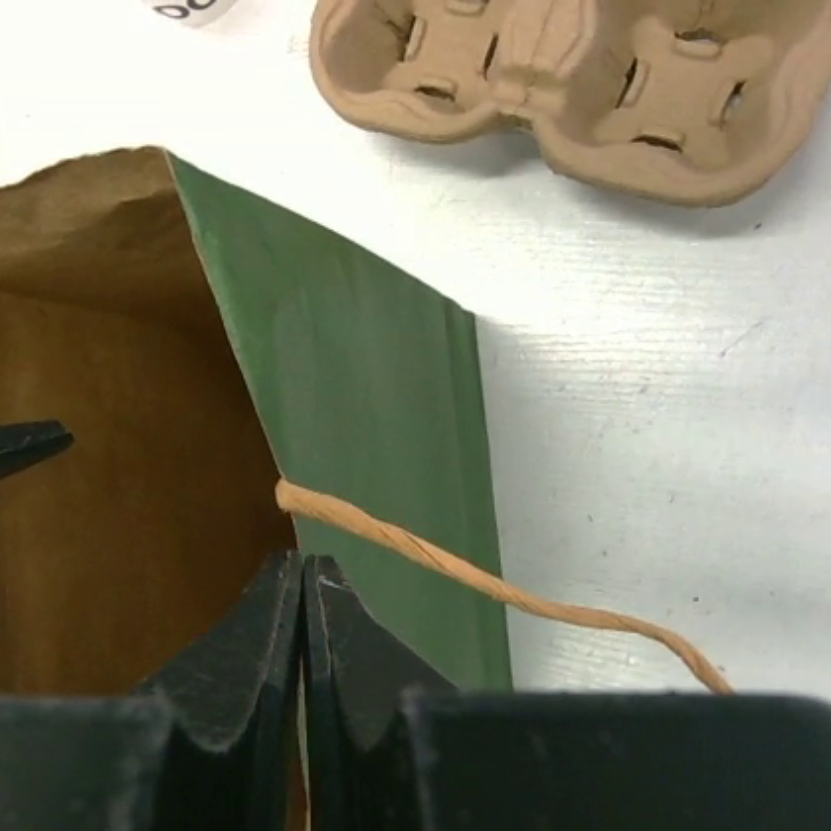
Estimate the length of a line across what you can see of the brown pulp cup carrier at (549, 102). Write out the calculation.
Real size ≈ 19.5 cm
Opposite edges: (331, 102), (818, 102)
Size in the image = 818 − 331 = 487 px
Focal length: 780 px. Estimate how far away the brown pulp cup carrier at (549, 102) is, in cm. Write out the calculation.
Depth = focal length × real size ÷ size in the image = 780 × 19.5 ÷ 487 = 31.2 cm
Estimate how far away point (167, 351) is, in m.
0.288
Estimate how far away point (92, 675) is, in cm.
25.8
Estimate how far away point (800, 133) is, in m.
0.284
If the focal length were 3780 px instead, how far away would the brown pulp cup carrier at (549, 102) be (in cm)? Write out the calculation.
Depth = focal length × real size ÷ size in the image = 3780 × 19.5 ÷ 487 = 151.4 cm
